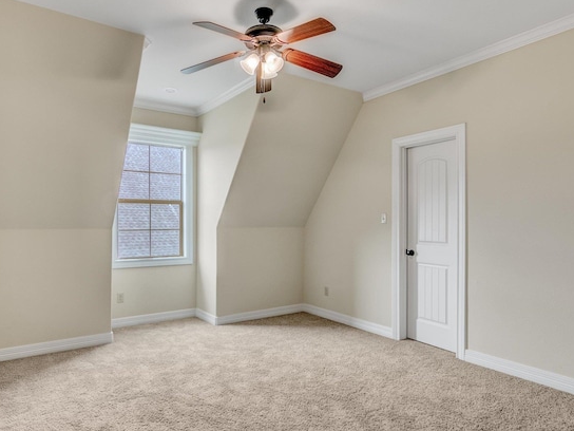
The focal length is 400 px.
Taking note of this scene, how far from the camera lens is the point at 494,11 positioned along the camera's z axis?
9.19 ft

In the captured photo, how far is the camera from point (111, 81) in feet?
10.3

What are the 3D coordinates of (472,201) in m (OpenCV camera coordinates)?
(1.58, -0.12, 3.55)

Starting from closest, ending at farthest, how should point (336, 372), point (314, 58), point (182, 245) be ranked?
point (314, 58) → point (336, 372) → point (182, 245)

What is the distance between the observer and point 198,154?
16.7 ft

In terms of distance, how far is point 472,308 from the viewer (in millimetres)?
3515

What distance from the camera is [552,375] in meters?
3.02

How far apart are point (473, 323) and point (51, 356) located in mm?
3692

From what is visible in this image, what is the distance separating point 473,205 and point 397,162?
0.92m

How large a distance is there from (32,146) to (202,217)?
2.17m

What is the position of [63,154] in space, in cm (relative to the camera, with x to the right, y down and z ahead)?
(-188, -51, 332)

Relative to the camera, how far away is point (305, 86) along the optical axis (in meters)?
4.13

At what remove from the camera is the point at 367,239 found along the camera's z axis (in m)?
4.52

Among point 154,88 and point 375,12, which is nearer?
point 375,12

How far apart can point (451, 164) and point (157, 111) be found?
330 centimetres

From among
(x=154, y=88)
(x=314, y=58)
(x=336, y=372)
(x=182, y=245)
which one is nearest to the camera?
(x=314, y=58)

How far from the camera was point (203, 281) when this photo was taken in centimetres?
494

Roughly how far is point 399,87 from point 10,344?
14.3ft

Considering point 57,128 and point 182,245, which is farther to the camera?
point 182,245

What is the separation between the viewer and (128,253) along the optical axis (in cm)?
464

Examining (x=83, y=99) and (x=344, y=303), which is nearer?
(x=83, y=99)

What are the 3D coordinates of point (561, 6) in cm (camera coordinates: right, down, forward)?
(180, -137, 278)

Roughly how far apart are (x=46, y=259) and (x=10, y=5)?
2083 millimetres
